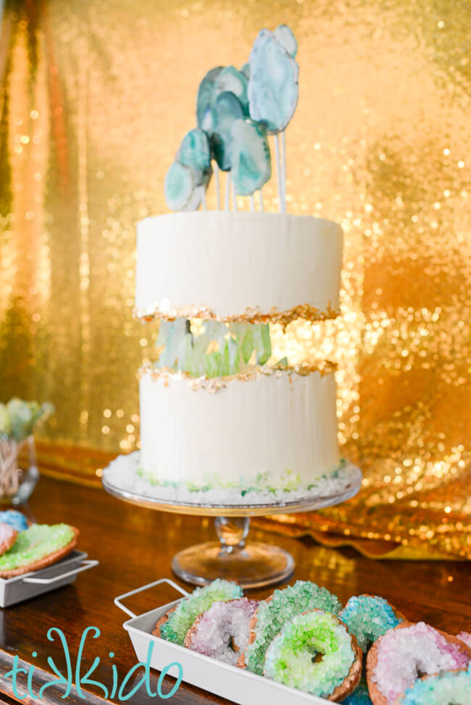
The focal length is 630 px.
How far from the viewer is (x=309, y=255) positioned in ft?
2.72

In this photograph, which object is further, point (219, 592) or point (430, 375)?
point (430, 375)

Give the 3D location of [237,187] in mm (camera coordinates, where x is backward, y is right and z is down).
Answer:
(-853, 2, -224)

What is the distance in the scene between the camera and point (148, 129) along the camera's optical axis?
145 centimetres

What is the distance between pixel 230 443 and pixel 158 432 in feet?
0.37

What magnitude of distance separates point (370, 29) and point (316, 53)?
0.11 metres

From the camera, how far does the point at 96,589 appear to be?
89 cm

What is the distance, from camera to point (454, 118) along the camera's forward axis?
105 cm

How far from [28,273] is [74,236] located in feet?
0.66

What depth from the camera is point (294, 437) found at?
0.84m

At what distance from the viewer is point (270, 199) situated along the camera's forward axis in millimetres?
1262

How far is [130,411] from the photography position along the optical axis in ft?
4.89

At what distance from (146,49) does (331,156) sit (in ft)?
1.89

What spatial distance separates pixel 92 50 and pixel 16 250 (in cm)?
55

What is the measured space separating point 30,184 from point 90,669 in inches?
52.7

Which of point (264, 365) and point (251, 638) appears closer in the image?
point (251, 638)

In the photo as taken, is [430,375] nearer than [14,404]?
Yes

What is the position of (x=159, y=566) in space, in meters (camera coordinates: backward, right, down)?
(-0.99, -0.12, 0.34)

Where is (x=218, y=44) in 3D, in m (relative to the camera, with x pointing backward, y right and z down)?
(-1.33, -0.04, -0.65)

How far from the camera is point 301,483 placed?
835 millimetres

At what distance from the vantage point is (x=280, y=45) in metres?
0.83

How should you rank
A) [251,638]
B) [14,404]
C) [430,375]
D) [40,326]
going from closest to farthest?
[251,638] → [430,375] → [14,404] → [40,326]

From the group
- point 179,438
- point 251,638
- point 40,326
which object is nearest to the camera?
point 251,638
